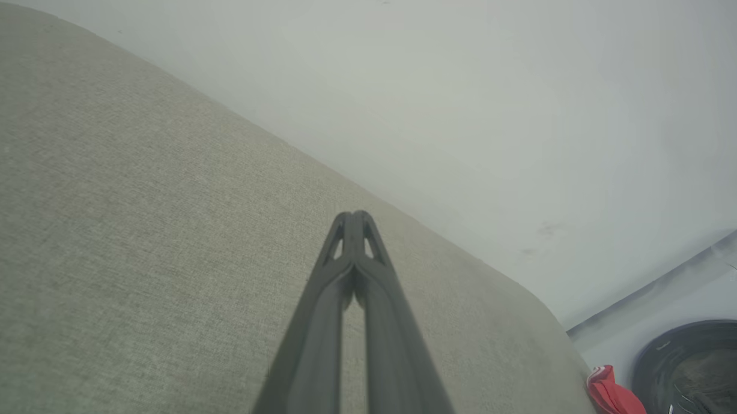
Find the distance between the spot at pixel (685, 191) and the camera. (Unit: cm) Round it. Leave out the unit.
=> 76
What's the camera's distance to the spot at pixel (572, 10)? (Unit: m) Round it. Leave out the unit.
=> 0.53
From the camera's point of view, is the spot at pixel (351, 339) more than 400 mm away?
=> No
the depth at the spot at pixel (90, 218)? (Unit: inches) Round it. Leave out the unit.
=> 7
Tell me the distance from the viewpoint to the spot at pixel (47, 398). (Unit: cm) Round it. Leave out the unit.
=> 12
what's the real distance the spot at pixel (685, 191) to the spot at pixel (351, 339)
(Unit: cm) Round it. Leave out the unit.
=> 102
